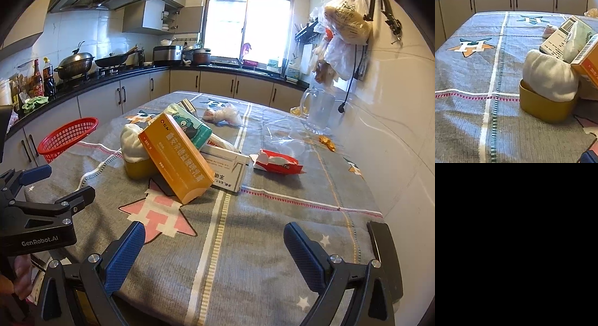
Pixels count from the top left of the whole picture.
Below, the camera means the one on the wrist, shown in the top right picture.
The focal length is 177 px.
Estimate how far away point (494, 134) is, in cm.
18.0
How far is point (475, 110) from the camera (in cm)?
20.8
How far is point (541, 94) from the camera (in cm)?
17.8
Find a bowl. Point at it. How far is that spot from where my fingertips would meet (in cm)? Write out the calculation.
Where the fingertips would meet: pixel (505, 146), depth ~ 13.1 cm
Bowl: pixel (542, 107), depth ~ 18.6 cm
Ahead = object depth - fingertip depth = 18.6 - 13.1 = 5.5 cm
Right of the fingertips ~ 4.0 cm
Down from the fingertips ~ -2.7 cm
Total distance = sqrt(ahead**2 + right**2 + down**2) = sqrt(5.5**2 + 4.0**2 + (-2.7)**2) = 7.3 cm
